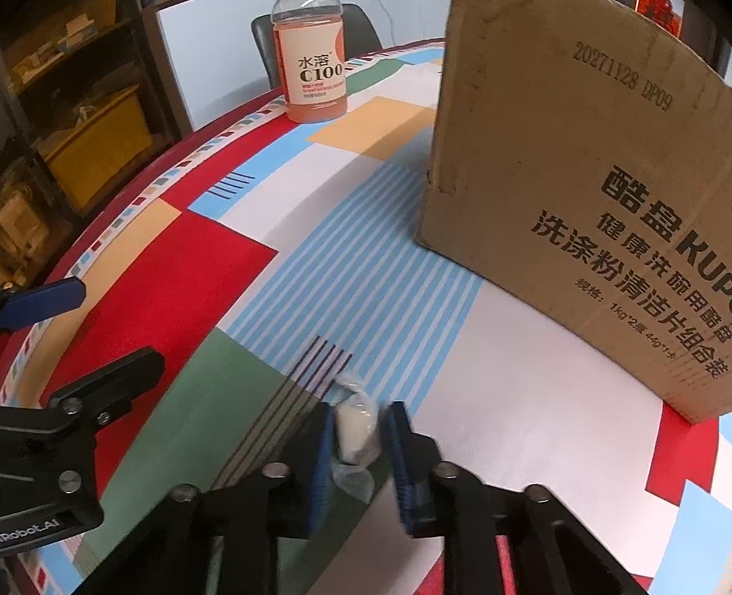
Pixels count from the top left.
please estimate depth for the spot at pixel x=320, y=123 26.4 cm.
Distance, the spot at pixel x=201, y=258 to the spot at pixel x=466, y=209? 15.2 cm.
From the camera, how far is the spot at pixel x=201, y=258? 17.3 cm.
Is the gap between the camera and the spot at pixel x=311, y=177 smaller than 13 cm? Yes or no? No.
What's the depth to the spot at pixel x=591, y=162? 7.7 cm.
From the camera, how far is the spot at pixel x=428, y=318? 14.9 cm.
